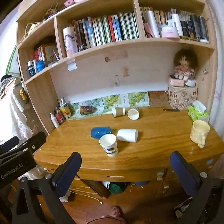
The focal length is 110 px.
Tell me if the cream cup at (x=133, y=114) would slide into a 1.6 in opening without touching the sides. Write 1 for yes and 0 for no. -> 0
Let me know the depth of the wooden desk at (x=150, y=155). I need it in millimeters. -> 429 mm, roughly.
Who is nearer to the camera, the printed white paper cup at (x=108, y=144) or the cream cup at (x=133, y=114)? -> The printed white paper cup is nearer.
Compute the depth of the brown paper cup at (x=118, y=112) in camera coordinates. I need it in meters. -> 0.689 m, roughly.
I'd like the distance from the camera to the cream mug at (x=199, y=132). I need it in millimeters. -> Its depth is about 381 mm.
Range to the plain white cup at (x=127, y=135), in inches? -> I'd estimate 19.2 in.
